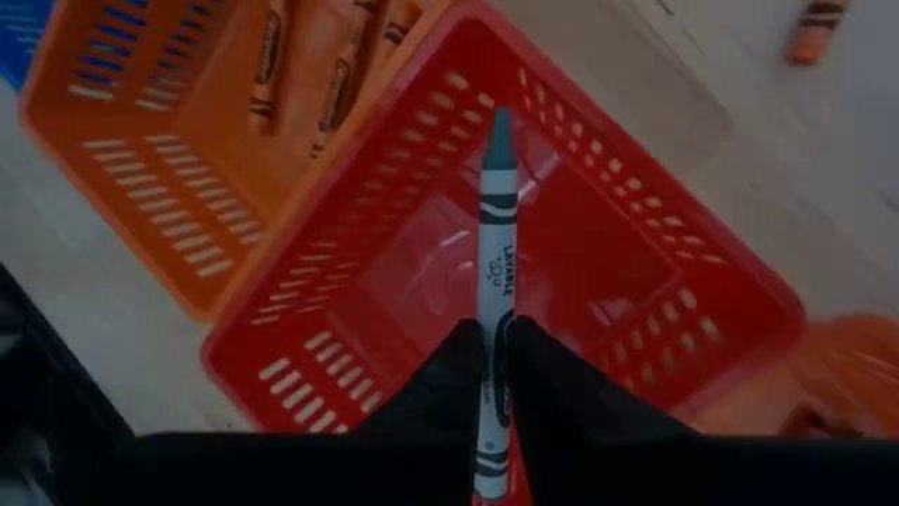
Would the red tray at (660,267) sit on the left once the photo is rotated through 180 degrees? yes
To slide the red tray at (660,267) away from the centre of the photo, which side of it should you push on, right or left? left
